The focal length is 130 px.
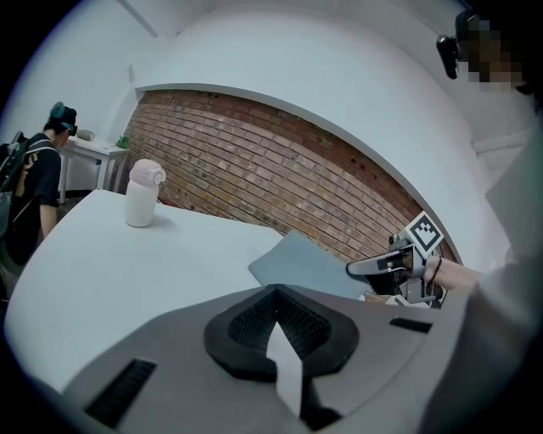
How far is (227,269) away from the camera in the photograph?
0.258m

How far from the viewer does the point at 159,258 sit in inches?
6.92

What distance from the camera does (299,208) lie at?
0.759m

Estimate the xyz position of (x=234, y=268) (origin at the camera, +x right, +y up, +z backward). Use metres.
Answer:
(-0.086, -0.114, -0.272)

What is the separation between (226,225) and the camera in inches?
18.44

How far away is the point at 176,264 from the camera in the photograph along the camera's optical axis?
18.9 cm

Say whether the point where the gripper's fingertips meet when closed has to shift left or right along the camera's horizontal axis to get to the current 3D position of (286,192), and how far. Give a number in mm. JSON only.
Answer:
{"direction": "right", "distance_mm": 73}

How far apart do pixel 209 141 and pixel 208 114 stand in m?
0.242

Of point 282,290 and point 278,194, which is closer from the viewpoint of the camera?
point 282,290

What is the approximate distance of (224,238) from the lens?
14.73 inches

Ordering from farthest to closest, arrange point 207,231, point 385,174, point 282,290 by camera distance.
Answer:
point 385,174 → point 207,231 → point 282,290

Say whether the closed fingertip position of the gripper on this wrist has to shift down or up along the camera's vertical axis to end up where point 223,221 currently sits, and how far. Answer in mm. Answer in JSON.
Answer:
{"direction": "up", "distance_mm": 39}

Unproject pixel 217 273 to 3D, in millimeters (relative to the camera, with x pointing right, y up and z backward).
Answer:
(-109, -110, -230)

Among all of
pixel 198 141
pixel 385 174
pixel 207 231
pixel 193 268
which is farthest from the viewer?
pixel 198 141

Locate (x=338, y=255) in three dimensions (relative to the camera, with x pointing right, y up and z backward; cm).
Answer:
(43.4, -24.8, -77.1)

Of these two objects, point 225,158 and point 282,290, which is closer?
point 282,290

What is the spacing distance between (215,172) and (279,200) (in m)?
0.463

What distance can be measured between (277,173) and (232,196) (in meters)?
0.313

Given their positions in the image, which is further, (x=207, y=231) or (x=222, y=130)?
(x=222, y=130)

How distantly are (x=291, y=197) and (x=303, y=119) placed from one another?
1.678ft

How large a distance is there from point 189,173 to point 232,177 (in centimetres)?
34.4

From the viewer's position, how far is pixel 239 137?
73.7cm

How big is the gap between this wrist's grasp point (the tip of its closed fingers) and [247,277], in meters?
0.185

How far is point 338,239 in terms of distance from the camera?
76.0cm

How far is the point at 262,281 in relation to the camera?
0.924 ft

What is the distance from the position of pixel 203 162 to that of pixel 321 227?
0.891 m

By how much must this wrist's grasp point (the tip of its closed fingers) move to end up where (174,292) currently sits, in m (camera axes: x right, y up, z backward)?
(-0.150, -0.055, -0.033)
